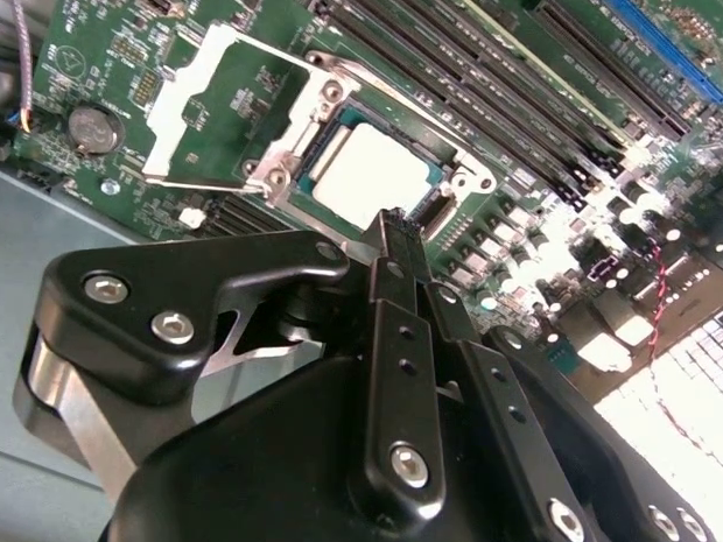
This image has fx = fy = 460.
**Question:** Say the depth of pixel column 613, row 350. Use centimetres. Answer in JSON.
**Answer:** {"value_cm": 23.5}

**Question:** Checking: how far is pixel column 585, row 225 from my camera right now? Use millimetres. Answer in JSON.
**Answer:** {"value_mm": 231}

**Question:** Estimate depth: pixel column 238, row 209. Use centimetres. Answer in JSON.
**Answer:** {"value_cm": 22.2}

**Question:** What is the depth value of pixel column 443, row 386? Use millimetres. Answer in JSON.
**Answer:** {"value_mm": 99}

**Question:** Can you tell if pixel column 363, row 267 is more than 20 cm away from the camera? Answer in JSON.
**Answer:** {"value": false}

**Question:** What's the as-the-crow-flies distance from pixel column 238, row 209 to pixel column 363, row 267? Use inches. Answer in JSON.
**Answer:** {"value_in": 4.7}

